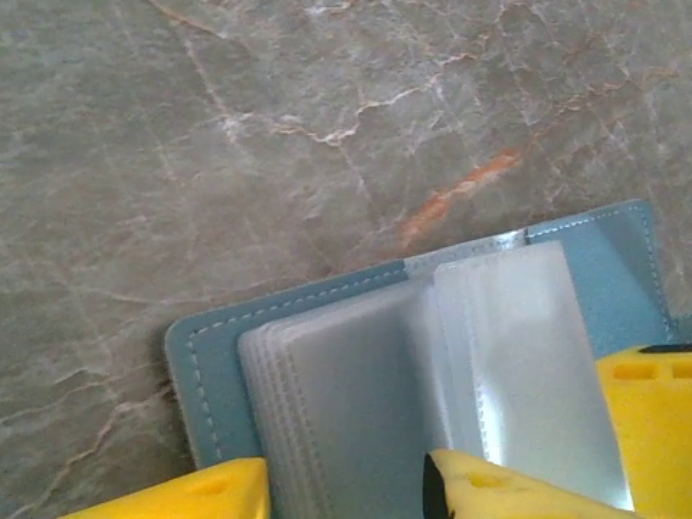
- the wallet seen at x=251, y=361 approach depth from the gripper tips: 1.8 centimetres
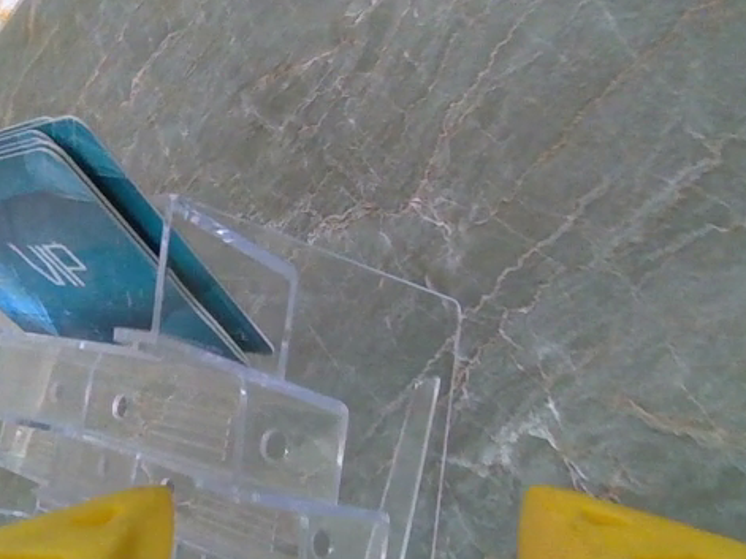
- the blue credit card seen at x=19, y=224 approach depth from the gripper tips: 3.7 centimetres
